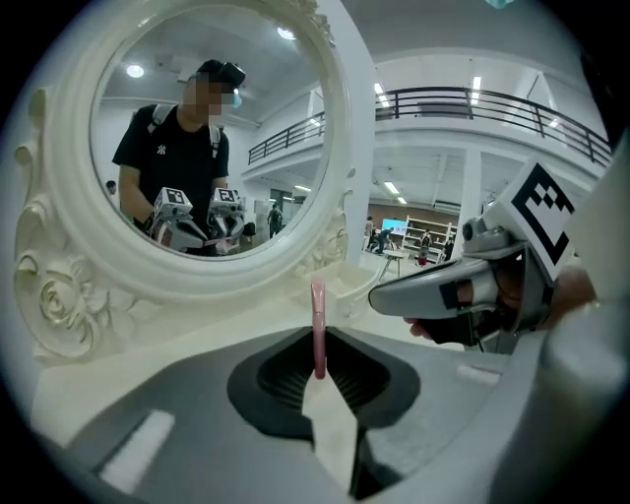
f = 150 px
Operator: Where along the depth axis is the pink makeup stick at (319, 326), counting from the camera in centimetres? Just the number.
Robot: 10.3
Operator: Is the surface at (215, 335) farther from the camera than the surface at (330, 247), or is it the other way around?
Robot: surface at (330, 247)
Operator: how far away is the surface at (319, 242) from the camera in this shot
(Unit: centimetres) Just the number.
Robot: 35.4
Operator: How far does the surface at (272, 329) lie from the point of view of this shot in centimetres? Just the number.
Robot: 21.7
